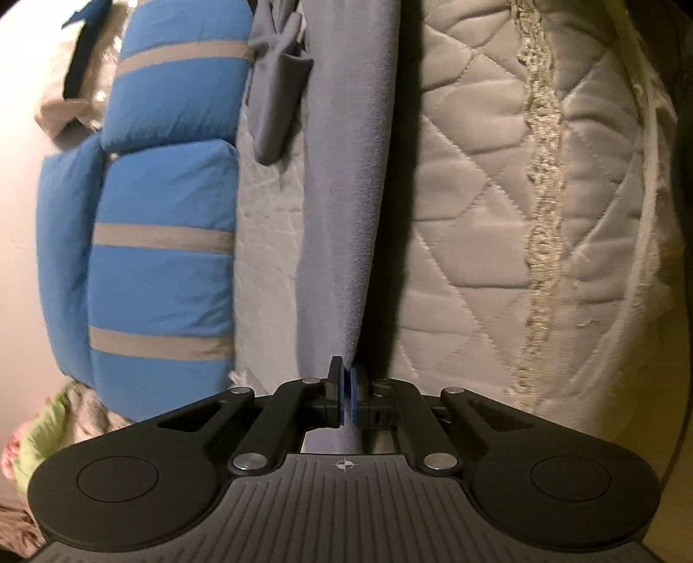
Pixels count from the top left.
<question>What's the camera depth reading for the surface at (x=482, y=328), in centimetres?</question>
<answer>13.3 cm</answer>
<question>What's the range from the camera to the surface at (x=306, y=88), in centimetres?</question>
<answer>24.3 cm</answer>
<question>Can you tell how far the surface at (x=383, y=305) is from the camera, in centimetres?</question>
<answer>18.2 cm</answer>
